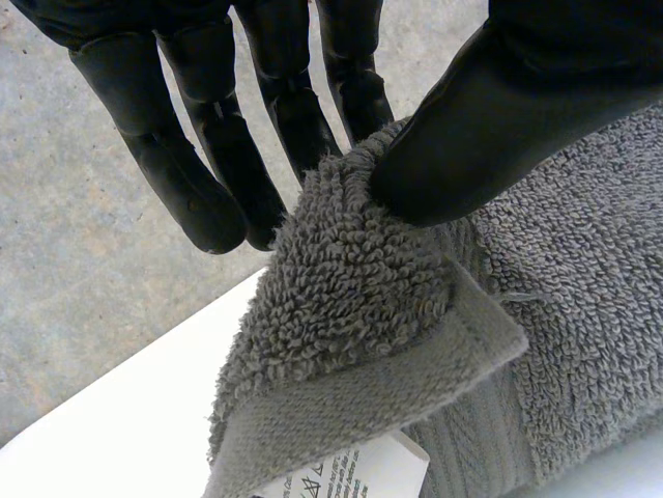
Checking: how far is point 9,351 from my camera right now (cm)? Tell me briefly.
In camera coordinates, point 9,351 has a depth of 49.9 centimetres.
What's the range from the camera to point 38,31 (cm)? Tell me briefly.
Along the camera's viewing axis, point 38,31 is 46.8 centimetres out.
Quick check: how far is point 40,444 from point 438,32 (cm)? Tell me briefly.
The vector from point 40,444 to point 438,32 has a length of 79.9 centimetres.
